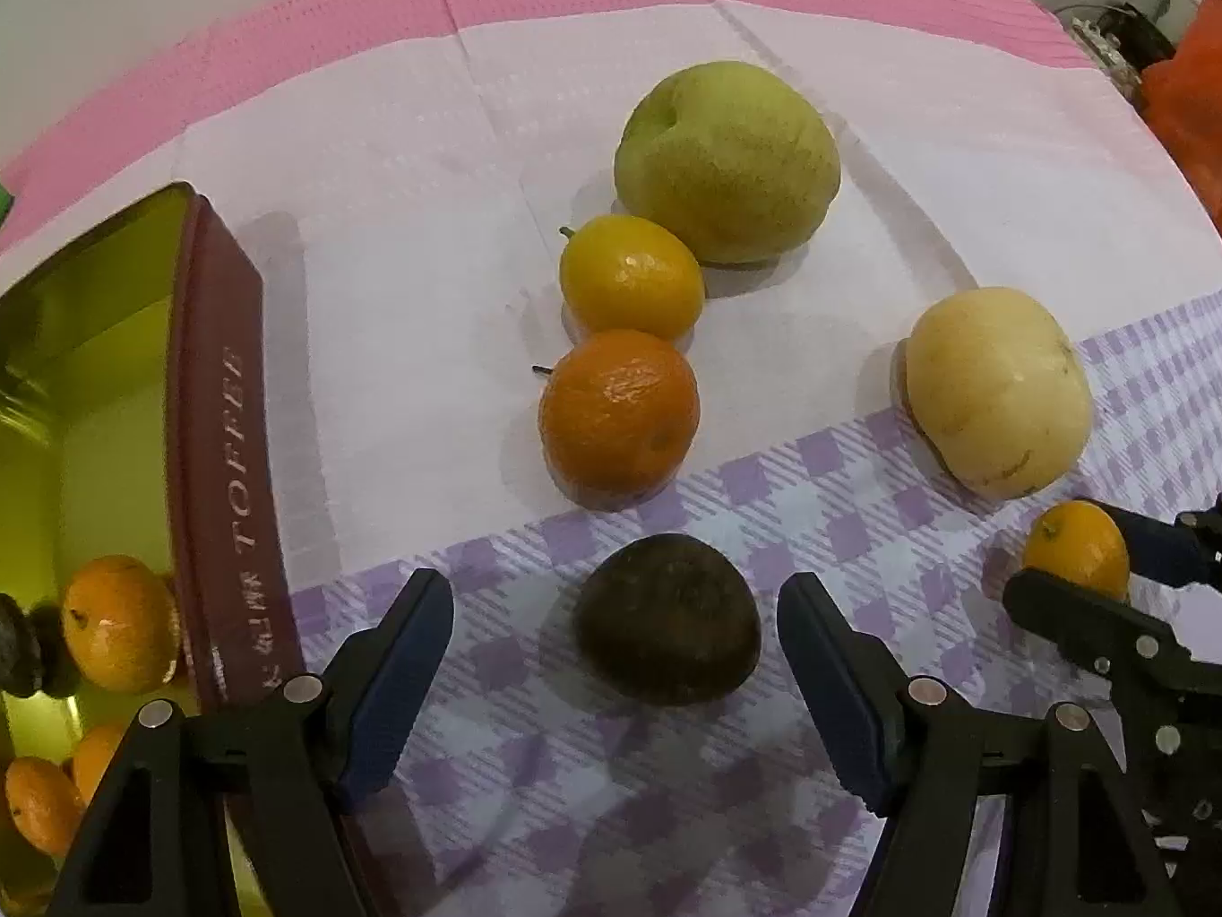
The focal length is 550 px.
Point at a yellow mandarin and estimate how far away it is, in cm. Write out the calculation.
Position in the image: (631, 279)
Edges: (559, 270), (704, 284)
Size in pixels = sqrt((704 - 559)**2 + (284 - 270)**2) = 146 px
Physical size ~ 3.8 cm
Depth = focal length * physical size / size in pixels = 550 * 3.8 / 146 = 14.3 cm
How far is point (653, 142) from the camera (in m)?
0.137
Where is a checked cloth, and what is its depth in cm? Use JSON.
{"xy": [790, 857], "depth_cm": 11.4}
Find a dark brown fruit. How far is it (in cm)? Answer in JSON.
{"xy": [666, 630], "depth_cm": 11.1}
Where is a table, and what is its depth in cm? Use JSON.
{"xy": [396, 328], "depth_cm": 15.9}
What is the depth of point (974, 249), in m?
0.189
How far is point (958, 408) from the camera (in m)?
0.131
